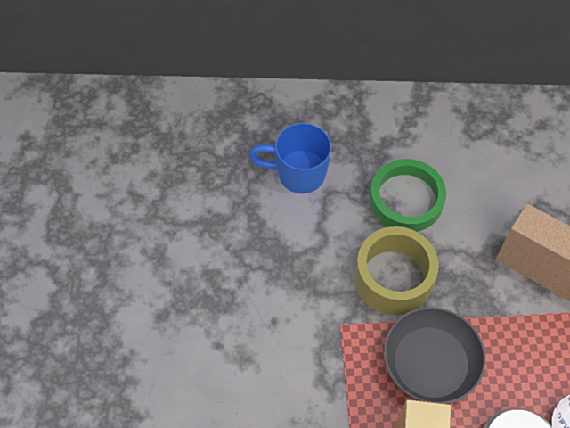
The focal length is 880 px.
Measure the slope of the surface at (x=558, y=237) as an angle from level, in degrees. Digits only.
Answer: 0
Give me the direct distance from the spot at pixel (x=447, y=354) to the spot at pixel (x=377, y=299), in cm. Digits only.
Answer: 10.5
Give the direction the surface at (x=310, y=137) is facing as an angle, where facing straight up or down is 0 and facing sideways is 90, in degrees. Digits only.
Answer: 88
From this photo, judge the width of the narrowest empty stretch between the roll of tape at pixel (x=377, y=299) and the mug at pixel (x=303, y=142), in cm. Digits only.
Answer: 10.7
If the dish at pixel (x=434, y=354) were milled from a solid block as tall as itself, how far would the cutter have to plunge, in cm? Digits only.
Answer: 2.7
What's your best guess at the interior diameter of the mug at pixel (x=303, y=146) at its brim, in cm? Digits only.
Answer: 6.8
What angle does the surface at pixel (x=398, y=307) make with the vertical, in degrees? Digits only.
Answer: 0
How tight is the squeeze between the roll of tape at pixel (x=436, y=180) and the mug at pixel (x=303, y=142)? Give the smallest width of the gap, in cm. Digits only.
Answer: 6.0
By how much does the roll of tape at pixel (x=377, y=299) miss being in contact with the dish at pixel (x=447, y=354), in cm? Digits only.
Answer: 1.0
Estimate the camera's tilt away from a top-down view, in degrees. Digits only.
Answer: 28
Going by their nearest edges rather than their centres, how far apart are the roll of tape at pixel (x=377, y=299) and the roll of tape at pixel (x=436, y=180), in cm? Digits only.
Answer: 1.9
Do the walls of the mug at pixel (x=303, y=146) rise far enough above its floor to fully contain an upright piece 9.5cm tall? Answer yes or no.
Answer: no
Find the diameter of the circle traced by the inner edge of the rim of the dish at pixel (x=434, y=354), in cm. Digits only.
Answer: 11.2
